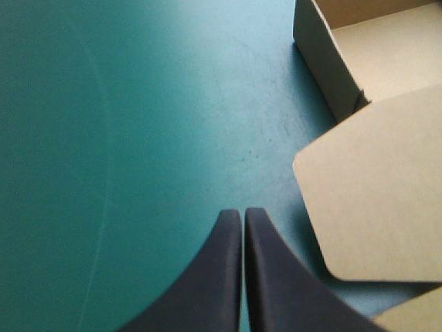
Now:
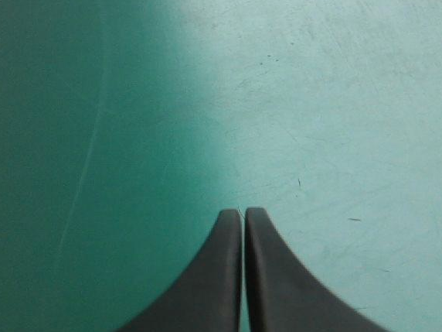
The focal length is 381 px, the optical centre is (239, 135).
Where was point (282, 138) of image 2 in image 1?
hidden
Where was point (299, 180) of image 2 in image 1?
hidden
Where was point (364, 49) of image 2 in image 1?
hidden
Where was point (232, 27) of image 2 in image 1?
[219, 121]
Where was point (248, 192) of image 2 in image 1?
hidden
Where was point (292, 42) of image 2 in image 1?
[270, 139]
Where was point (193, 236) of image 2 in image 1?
hidden
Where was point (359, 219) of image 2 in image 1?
hidden
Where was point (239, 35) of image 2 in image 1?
[225, 130]
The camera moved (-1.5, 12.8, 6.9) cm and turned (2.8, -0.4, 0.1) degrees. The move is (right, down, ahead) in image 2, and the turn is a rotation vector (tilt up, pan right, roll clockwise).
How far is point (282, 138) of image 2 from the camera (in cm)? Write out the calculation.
In image 1: hidden, so can't triangulate
Estimated depth ≈ 34.6 cm
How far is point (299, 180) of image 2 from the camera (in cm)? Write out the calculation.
In image 1: hidden, so can't triangulate
Estimated depth ≈ 32.1 cm
